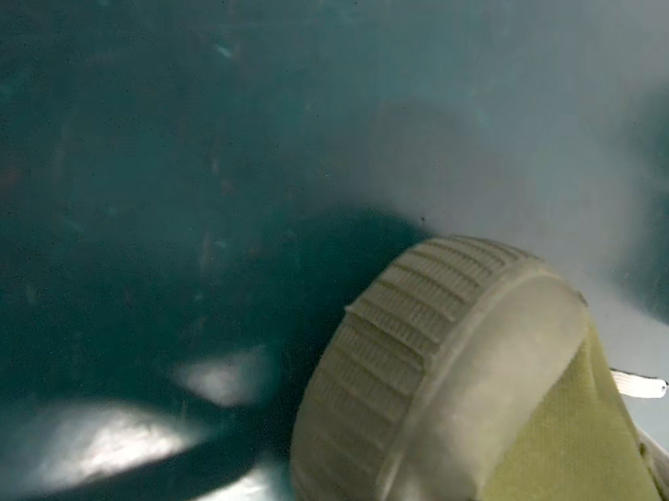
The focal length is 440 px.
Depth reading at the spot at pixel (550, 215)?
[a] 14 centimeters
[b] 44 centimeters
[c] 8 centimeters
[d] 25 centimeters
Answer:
[a] 14 centimeters
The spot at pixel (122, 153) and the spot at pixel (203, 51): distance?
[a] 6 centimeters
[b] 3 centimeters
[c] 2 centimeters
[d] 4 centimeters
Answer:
[c] 2 centimeters
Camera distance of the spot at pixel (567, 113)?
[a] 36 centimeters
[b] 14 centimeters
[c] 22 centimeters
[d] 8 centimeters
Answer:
[b] 14 centimeters
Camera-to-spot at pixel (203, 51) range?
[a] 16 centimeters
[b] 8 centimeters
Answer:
[b] 8 centimeters
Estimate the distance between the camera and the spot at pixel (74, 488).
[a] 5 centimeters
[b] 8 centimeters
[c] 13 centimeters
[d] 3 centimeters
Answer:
[b] 8 centimeters
